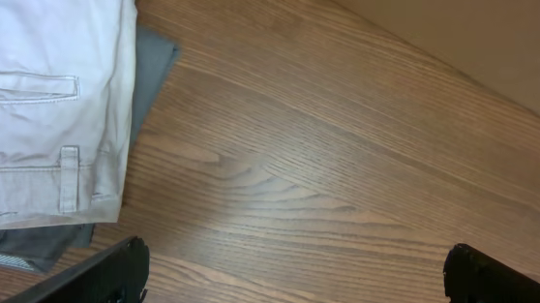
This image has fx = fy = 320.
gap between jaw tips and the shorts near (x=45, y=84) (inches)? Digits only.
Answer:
11.1
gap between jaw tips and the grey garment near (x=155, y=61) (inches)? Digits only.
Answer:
12.0
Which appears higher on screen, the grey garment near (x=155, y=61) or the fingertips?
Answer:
the grey garment near (x=155, y=61)
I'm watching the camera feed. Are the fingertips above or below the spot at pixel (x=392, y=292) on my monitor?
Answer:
above
